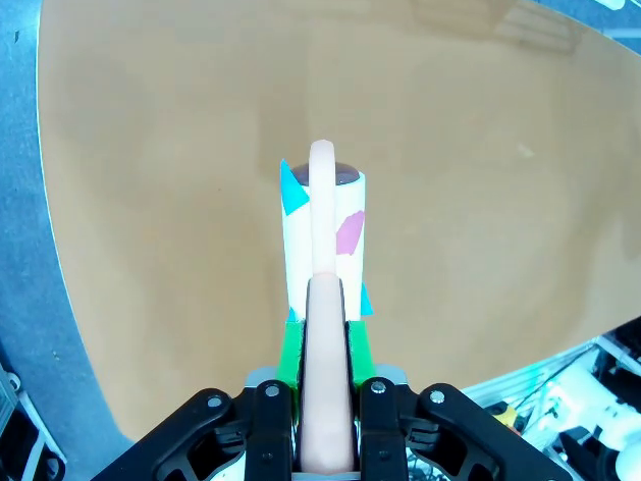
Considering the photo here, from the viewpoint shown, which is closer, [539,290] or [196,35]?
[196,35]

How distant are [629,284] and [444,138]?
24.49 inches

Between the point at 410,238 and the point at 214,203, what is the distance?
0.223 m

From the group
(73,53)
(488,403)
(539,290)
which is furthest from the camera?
(488,403)

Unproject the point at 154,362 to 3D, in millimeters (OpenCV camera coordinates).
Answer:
(-196, 143, 389)

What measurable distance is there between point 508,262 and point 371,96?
30.0cm

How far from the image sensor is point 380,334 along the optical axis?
1.485 feet

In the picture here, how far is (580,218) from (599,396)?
1.698ft

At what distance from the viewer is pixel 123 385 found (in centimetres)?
38.7

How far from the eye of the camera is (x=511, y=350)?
1.762ft

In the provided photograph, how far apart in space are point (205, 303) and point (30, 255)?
1179 millimetres

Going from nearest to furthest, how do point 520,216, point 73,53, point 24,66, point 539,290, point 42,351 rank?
point 73,53 < point 520,216 < point 539,290 < point 24,66 < point 42,351

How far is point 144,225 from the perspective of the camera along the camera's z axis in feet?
1.131

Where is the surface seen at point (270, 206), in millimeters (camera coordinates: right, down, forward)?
(-51, -35, 373)

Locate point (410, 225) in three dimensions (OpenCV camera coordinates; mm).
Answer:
(103, -17, 418)

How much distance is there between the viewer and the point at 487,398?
0.674 metres

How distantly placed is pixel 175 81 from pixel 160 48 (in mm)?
38

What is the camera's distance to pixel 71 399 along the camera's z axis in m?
1.276

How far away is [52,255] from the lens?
1.098 metres

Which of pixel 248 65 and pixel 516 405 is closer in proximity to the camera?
pixel 248 65

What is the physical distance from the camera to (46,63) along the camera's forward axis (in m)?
0.267

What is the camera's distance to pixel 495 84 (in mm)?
392
